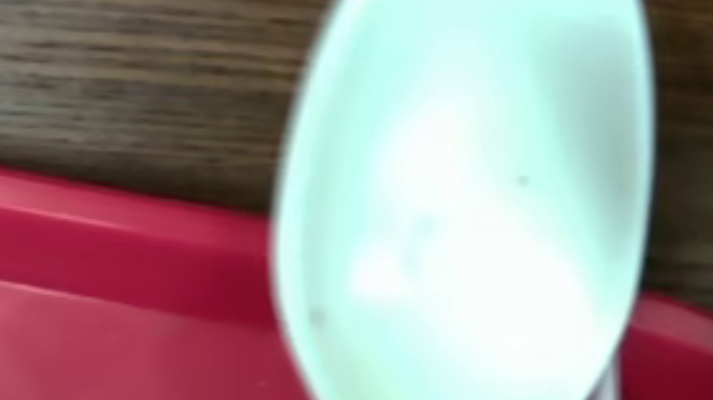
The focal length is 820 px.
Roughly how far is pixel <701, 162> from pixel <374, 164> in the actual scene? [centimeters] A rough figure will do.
about 5cm
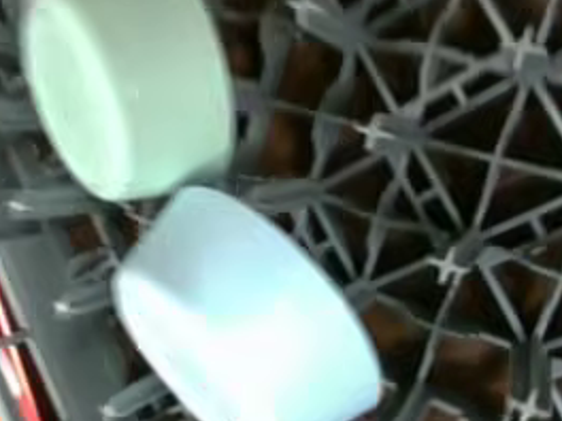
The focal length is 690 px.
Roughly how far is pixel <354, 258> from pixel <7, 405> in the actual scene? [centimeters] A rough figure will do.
about 18cm
